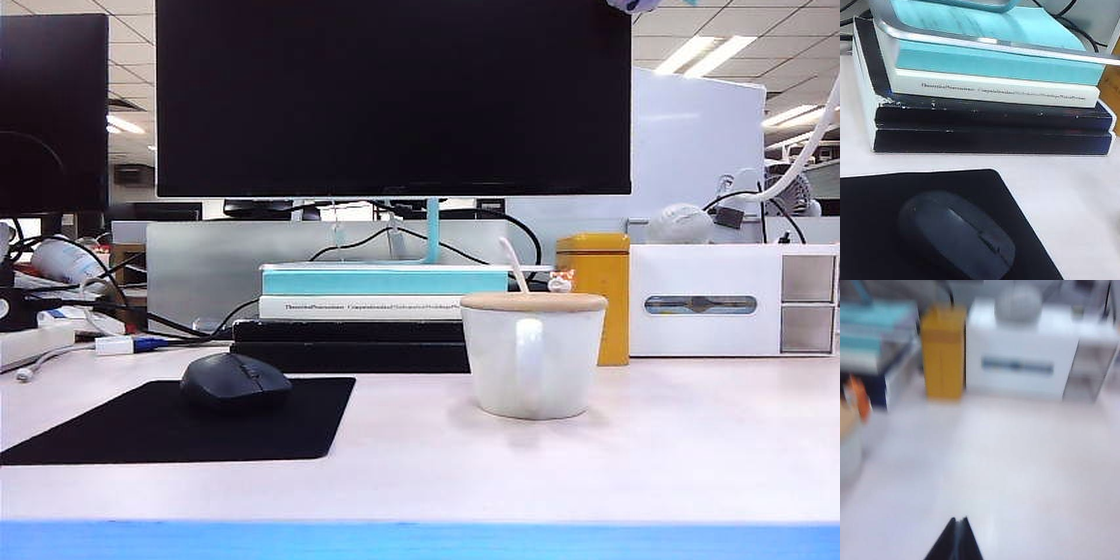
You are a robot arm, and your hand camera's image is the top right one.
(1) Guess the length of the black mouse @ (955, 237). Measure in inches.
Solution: ~3.7 in.
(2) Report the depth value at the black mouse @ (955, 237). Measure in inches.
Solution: ~12.9 in.
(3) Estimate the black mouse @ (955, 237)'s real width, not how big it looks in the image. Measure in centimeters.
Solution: ~5.4 cm.
